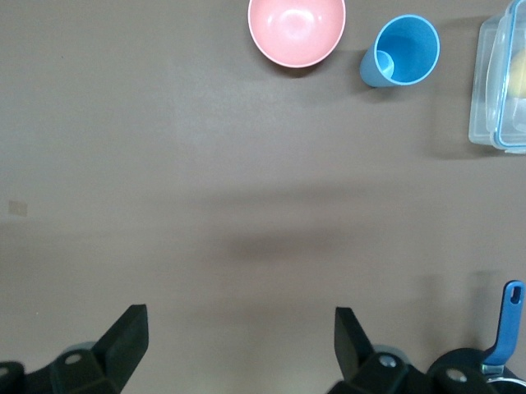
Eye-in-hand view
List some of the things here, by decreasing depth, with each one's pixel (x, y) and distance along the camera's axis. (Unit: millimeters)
1. pink bowl: [294, 34], 473 mm
2. blue cup: [405, 51], 456 mm
3. clear plastic container: [498, 104], 445 mm

